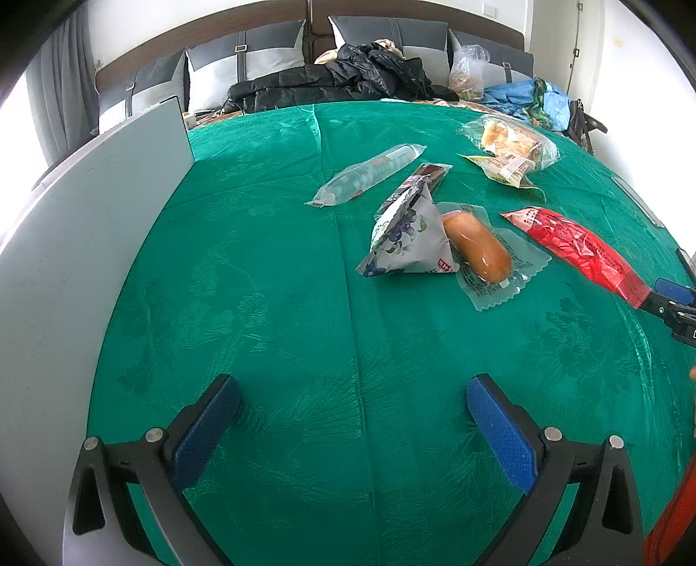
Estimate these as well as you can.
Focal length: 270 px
The spot at pixel 443,495 has a depth from the camera of 3 inches.
The spot at pixel 356,366 appears at a camera distance of 5 inches.
The spot at pixel 386,524 sits 3 inches from the camera.
Relative to the camera, the spot at pixel 486,487 sits at a depth of 3 inches.
In this image, the depth of the spot at pixel 326,373 is roughly 5 inches.
Looking through the camera, the spot at pixel 321,173 is about 9 inches away.
Relative to the camera, the spot at pixel 154,161 sits at a depth of 7 inches.
The spot at pixel 326,373 lies at a distance from the spot at pixel 321,173 of about 7 inches.
